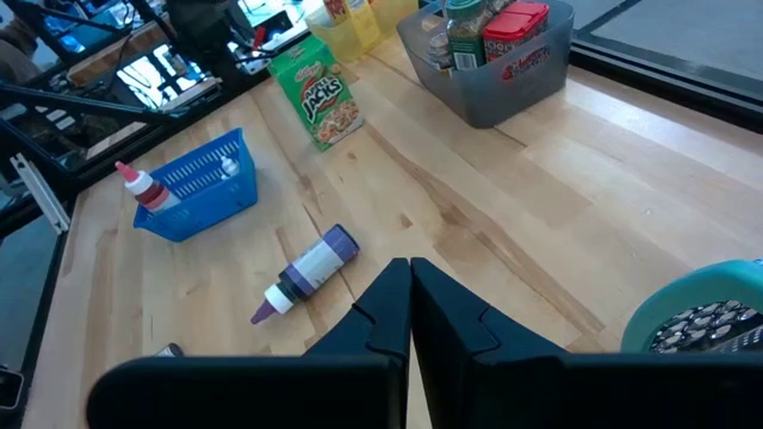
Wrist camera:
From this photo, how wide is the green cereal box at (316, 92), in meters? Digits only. 0.070
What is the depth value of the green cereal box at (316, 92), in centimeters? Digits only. 47.2
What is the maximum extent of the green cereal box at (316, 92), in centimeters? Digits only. 12.5
